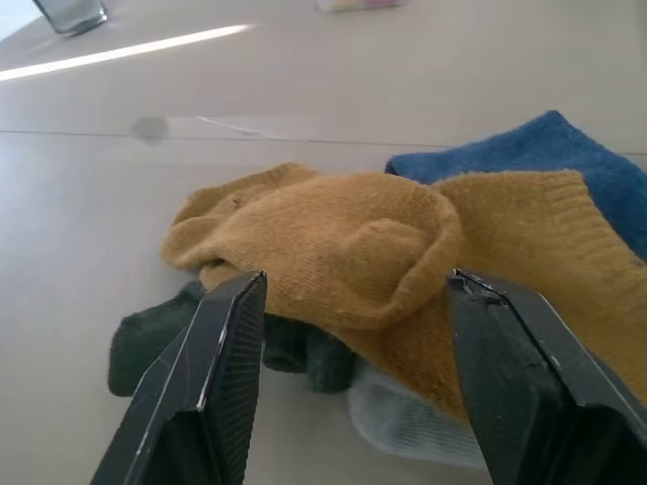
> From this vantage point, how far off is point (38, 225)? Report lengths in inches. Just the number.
11.2
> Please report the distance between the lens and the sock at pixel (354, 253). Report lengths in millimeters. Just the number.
123
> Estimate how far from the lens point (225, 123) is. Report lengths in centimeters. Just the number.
31.6
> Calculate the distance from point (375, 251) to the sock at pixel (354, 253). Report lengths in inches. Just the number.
0.3
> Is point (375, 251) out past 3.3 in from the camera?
Yes.
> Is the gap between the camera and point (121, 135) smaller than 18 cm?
No.
